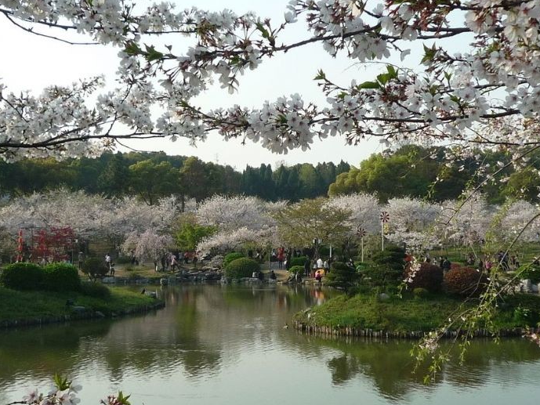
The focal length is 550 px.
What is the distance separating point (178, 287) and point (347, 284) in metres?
9.41

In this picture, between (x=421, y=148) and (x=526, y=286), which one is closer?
(x=421, y=148)

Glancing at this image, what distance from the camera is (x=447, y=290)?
12106 mm

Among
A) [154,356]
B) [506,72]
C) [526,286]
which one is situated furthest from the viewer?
[526,286]

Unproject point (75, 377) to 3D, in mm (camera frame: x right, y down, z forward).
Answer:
(-2817, 2544, 7942)

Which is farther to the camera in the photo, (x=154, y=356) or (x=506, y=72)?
(x=154, y=356)

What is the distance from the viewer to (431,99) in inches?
79.9

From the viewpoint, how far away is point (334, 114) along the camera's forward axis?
2224mm

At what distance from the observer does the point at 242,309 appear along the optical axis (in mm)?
14686

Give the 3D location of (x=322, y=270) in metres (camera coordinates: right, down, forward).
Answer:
(2.04, 2.65, 21.49)

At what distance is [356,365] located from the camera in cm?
881

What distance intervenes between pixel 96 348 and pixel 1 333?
8.77 ft

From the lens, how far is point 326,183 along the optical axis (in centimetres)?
4829

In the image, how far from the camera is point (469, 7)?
1.56m

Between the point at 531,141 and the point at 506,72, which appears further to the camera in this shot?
the point at 531,141

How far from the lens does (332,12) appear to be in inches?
73.9

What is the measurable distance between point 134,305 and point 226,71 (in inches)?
514

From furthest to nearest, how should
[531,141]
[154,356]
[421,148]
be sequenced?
[154,356] → [421,148] → [531,141]

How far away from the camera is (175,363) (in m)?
8.84

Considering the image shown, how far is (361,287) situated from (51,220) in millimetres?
19614

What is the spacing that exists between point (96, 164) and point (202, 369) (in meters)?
36.4

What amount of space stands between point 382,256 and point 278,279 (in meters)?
11.0

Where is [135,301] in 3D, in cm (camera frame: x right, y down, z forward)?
(-356, 265, 1460)
